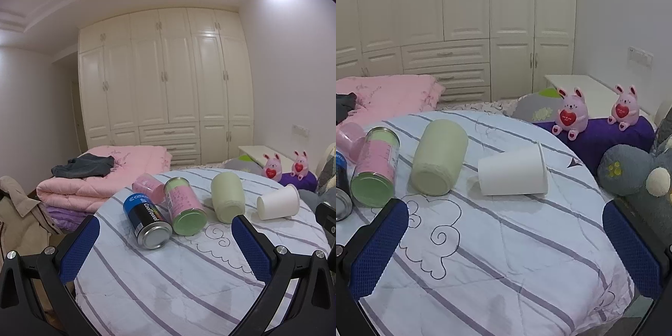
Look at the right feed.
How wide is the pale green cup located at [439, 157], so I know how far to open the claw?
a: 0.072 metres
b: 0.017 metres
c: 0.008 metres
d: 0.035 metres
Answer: a
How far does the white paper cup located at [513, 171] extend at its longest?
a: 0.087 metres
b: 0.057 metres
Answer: a
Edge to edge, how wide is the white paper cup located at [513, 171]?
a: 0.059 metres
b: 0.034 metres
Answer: a
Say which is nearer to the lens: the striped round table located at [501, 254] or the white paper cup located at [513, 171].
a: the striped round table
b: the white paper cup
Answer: a
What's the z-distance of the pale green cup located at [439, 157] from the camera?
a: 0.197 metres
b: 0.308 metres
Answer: b
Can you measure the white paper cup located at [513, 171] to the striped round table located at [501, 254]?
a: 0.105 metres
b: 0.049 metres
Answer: a
